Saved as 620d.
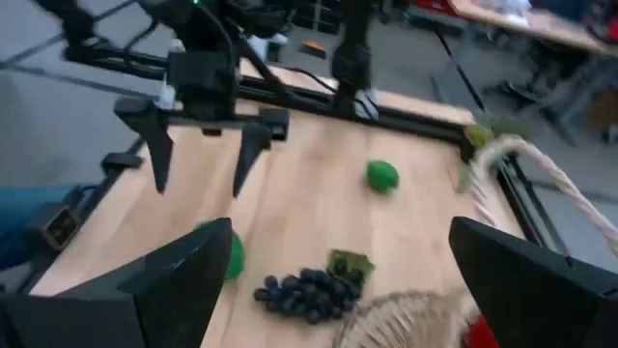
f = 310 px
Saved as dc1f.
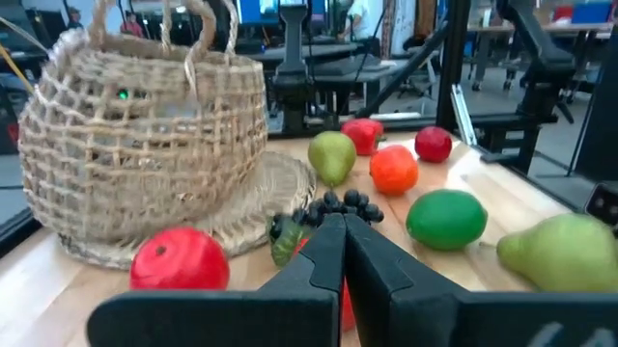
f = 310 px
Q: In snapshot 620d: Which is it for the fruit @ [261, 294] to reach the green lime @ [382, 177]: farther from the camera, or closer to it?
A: farther
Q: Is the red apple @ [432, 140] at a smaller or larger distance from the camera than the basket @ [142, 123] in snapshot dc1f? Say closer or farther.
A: farther
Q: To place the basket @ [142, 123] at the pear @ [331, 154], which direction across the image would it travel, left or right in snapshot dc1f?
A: right
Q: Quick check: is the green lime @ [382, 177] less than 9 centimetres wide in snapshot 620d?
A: Yes
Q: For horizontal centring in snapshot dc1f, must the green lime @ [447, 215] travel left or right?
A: left
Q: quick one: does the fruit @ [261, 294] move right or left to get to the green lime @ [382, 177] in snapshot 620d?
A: right
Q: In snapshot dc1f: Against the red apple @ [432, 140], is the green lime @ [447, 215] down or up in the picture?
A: down
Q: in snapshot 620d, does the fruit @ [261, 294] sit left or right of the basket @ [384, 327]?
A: left
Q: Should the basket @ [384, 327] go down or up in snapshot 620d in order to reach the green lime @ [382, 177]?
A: up
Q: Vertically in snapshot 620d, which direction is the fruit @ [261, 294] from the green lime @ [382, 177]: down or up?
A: down
